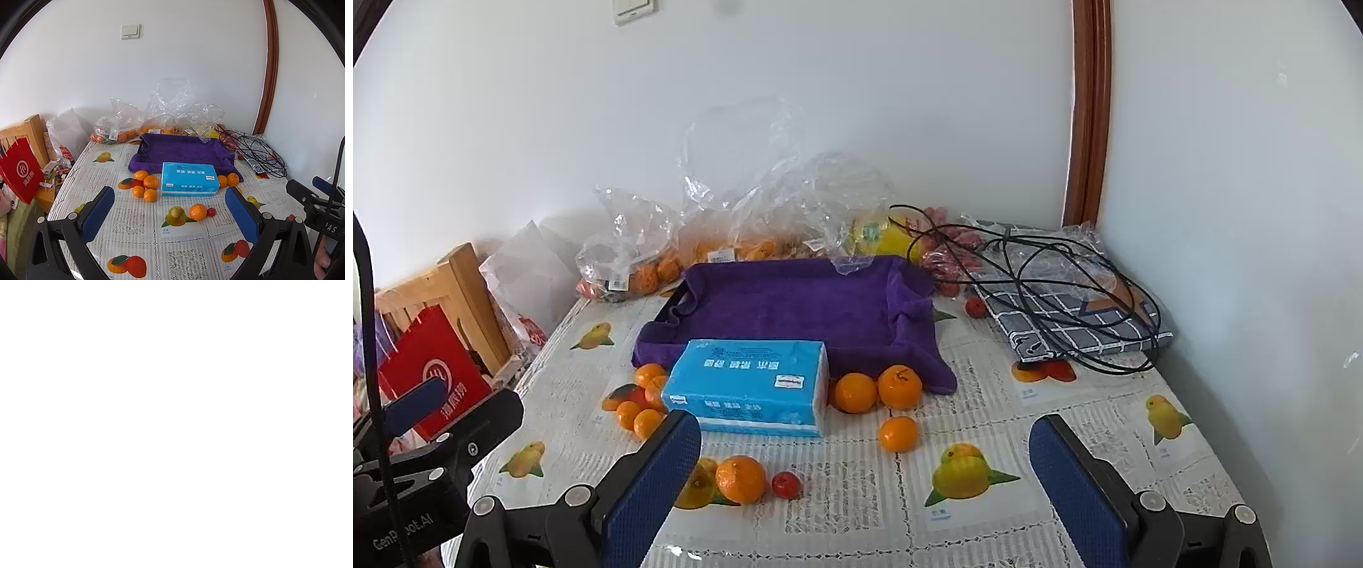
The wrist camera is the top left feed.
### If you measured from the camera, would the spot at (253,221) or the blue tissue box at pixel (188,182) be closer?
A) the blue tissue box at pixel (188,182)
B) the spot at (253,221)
B) the spot at (253,221)

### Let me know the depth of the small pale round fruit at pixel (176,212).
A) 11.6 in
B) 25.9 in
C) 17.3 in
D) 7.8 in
A) 11.6 in

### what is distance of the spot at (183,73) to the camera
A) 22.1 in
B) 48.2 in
A) 22.1 in

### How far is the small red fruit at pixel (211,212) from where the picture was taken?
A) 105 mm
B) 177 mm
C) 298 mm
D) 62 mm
C) 298 mm

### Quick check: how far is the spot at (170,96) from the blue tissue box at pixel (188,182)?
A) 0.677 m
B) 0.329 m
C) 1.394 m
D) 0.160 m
B) 0.329 m

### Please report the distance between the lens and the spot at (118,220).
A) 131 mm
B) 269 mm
B) 269 mm

